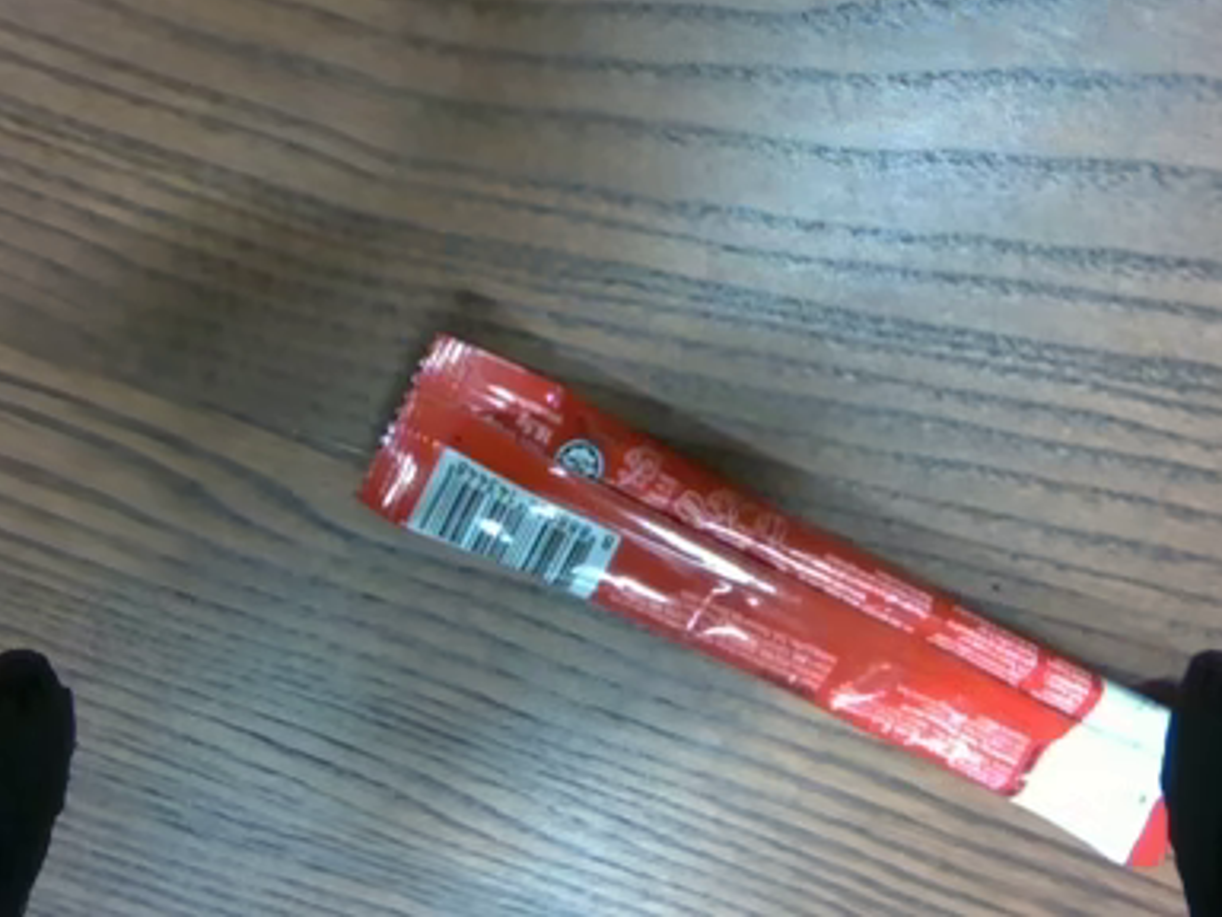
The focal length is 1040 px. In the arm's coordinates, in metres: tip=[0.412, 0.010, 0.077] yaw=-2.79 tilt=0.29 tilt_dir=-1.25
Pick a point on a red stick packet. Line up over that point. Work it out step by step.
Red stick packet: pixel (459, 482)
Going straight down, the gripper lands at: (592, 480)
Gap right in the picture ≈ -0.022 m
Gap up in the picture ≈ -0.001 m
Picture right, in the arm's axes = (cos(yaw), sin(yaw)) = (cos(-2.79), sin(-2.79)) = (-0.939, -0.344)
Picture up, in the arm's axes = (-sin(yaw), cos(yaw)) = (0.344, -0.939)
Move = gap right · picture right + gap up · picture up = -0.022 · (-0.939, -0.344) + (-0.001) · (0.344, -0.939) = (0.020, 0.009) m
New position = tip + move = (0.412, 0.010) + (0.020, 0.009) = (0.432, 0.019) m
Distance to move = √(0.020² + 0.009²) = 0.022 m
Already lined up (within 0.02 m)? 0.022 ≥ 0.02, so no
